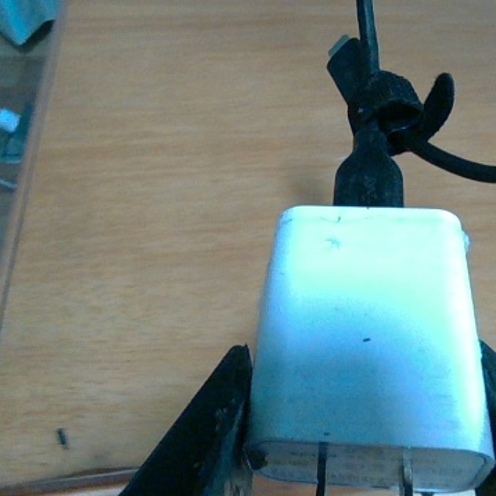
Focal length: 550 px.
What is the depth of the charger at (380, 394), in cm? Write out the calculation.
True size: about 3.4 cm
Endpoints: (252, 391), (483, 397)
Apparent size = sqrt((483 - 252)^2 + (397 - 391)^2) = 231 px
Depth = focal length * true size / apparent size = 550 * 3.4 / 231 = 8.1 cm
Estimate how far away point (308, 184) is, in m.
0.251
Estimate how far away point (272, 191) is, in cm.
24.6
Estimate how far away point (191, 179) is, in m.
0.248
